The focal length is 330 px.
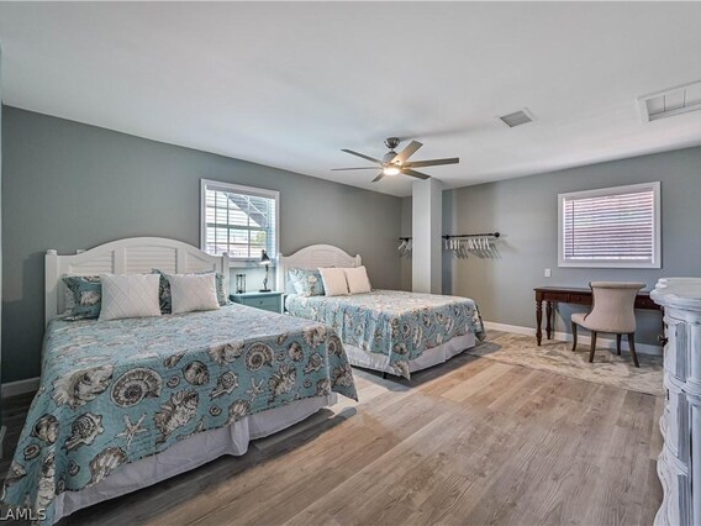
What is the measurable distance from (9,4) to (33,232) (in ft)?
6.64

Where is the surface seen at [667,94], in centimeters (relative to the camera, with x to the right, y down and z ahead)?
(255, -135, 261)

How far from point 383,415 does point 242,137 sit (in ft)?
10.4

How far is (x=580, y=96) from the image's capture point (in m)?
2.66

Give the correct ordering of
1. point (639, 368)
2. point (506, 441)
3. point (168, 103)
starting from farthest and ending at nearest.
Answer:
point (639, 368) > point (168, 103) > point (506, 441)

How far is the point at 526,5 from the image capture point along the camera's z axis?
171 cm

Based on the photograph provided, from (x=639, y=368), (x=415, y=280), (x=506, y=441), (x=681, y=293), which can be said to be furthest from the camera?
(x=415, y=280)

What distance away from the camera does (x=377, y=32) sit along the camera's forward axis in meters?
1.94

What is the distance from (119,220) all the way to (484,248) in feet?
17.4

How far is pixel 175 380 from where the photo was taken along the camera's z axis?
71.8 inches

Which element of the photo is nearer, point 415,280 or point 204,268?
point 204,268

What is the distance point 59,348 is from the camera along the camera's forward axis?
78.3 inches

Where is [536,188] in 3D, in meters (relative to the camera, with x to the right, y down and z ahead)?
(2.92, -1.17, 5.11)

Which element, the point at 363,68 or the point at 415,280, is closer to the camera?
the point at 363,68

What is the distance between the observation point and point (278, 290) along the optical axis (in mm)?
4775

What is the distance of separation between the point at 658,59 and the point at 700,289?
1767 mm

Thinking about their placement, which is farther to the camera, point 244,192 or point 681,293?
point 244,192

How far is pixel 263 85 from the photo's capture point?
2565mm

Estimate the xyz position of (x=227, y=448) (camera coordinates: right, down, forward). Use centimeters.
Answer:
(-77, 116, 206)

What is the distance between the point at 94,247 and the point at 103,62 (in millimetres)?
1853

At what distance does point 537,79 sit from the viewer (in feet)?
7.92

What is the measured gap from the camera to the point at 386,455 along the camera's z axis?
6.82ft

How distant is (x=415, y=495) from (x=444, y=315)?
7.52 ft
